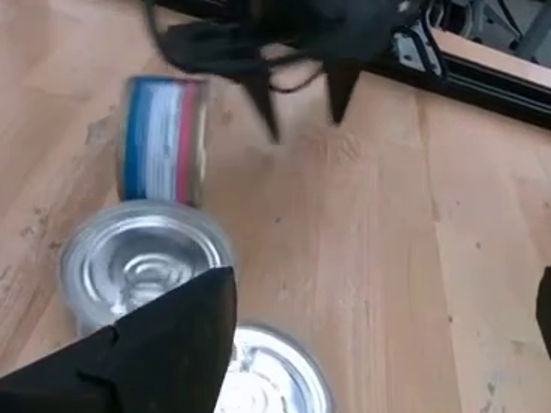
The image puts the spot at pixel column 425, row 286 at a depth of 33.2 cm.
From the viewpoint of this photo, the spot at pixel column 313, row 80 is 48.0 cm away.
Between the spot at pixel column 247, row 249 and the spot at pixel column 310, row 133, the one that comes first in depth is the spot at pixel column 247, row 249.
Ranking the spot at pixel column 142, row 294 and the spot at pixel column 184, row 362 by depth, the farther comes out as the spot at pixel column 142, row 294.
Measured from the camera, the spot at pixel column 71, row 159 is 34.0 cm away.
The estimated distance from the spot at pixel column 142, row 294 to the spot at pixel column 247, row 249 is 8.9 cm.
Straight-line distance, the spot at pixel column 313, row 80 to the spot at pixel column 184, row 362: 43.0 cm.
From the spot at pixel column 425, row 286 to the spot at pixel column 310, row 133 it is 16.9 cm.
